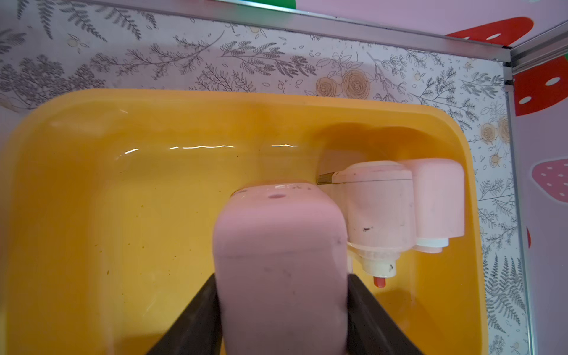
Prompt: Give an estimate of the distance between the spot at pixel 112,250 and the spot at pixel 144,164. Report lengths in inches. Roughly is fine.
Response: 3

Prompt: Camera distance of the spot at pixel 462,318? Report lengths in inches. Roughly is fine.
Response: 8

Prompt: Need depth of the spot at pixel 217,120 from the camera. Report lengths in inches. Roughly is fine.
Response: 7

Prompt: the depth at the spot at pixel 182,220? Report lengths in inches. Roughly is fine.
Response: 8

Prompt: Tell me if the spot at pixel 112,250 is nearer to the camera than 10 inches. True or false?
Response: True

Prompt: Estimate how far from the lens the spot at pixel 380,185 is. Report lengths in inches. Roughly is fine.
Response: 6

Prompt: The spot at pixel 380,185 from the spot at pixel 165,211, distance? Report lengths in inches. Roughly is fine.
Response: 8

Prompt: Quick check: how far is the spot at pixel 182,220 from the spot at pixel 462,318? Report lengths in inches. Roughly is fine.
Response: 11

